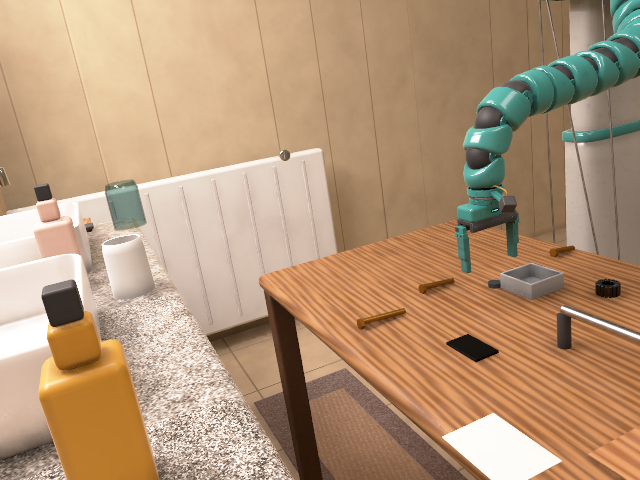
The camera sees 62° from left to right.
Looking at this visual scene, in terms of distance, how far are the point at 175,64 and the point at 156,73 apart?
10.3 centimetres

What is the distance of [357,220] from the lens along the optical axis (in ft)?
10.48

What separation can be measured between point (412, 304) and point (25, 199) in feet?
6.74

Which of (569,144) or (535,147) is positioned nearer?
(569,144)

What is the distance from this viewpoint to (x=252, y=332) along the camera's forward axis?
9.836 feet

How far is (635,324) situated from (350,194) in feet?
7.48

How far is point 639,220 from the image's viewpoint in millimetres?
1743

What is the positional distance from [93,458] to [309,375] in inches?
79.01

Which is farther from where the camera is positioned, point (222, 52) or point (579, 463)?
point (222, 52)

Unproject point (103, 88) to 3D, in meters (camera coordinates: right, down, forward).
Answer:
(-1.012, -0.708, 2.488)

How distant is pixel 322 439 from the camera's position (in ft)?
6.49

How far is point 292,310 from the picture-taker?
4.073 ft

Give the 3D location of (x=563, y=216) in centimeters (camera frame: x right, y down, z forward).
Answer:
(178.5, -17.2, 390.1)

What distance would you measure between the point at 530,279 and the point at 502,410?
0.48 m

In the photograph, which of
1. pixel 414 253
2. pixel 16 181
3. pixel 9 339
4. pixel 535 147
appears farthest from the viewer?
pixel 535 147

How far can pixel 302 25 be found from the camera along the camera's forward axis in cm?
281.7

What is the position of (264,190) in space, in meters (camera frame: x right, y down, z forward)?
(-0.283, -0.252, 2.714)

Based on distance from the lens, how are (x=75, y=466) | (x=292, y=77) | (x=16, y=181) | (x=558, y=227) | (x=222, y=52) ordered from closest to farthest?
1. (x=75, y=466)
2. (x=16, y=181)
3. (x=222, y=52)
4. (x=292, y=77)
5. (x=558, y=227)

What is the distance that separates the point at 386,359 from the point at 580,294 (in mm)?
438

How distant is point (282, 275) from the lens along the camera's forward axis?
4.727ft

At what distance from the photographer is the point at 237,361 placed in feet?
8.85

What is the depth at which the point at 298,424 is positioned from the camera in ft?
5.10
